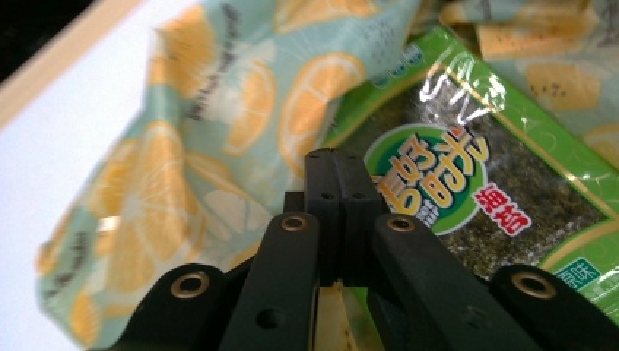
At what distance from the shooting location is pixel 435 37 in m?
0.155

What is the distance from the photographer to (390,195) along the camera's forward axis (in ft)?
0.452

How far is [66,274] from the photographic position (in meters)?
0.168

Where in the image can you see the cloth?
[183,146]

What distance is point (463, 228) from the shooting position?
125 millimetres

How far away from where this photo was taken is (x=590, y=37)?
130 millimetres

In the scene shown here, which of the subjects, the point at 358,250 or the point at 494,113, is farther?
the point at 494,113

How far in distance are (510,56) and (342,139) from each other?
8.3 cm

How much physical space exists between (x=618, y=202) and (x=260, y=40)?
16.7 centimetres

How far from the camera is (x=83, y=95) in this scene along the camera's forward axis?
0.252 m

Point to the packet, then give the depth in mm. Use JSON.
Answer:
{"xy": [438, 190], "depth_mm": 133}

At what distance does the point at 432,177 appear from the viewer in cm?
13.6

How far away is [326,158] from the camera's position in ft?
0.375

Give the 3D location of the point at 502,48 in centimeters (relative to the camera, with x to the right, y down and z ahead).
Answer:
(8.7, -5.7, 14.2)

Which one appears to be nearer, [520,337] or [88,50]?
[520,337]

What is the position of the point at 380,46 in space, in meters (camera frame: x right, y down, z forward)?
(0.031, -0.058, 0.141)

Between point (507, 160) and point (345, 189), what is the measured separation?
8.1 cm

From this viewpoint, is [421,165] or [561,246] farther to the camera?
[421,165]
